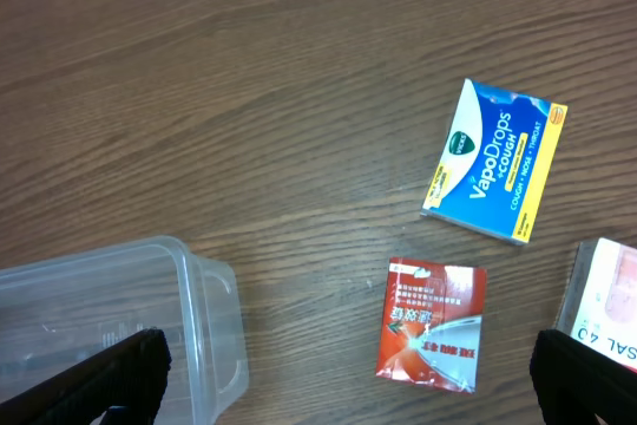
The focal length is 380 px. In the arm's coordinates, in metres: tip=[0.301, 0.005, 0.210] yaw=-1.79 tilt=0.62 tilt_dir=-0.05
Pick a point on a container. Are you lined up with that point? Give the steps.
Container: pixel (60, 306)
Spot straight below the gripper: (376, 302)
Error right in the picture ≈ -0.289 m
Error up in the picture ≈ -0.009 m
Picture right, in the arm's axes = (cos(yaw), sin(yaw)) = (cos(-1.79), sin(-1.79)) = (-0.217, -0.976)
Picture up, in the arm's axes = (-sin(yaw), cos(yaw)) = (0.976, -0.217)
Move = error right × picture right + error up × picture up = -0.289 × (-0.217, -0.976) + (-0.009) × (0.976, -0.217) = (0.054, 0.284) m
Target = tip + move = (0.301, 0.005) + (0.054, 0.284) = (0.355, 0.289) m
Length of the move = √(0.054² + 0.284²) = 0.289 m
Lined up (within 0.02 m)? 0.289 ≥ 0.02, so no
